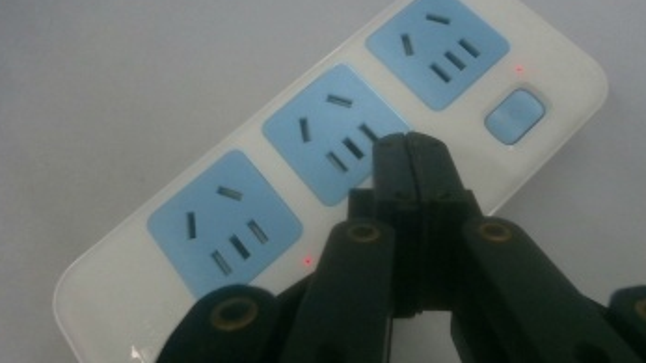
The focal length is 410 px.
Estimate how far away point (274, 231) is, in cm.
11.2
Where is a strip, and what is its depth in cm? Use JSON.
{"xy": [255, 196], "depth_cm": 11.5}
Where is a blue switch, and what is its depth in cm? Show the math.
Location: (514, 116)
Edges: (501, 104), (527, 130)
Size in the image = sqrt((527 - 501)**2 + (130 - 104)**2) = 37 px
True size ~ 1.1 cm
Distance from the camera = focal length * true size / size in the image = 410 * 1.1 / 37 = 12.2 cm
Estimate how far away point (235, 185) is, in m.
0.12
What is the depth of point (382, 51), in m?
0.13
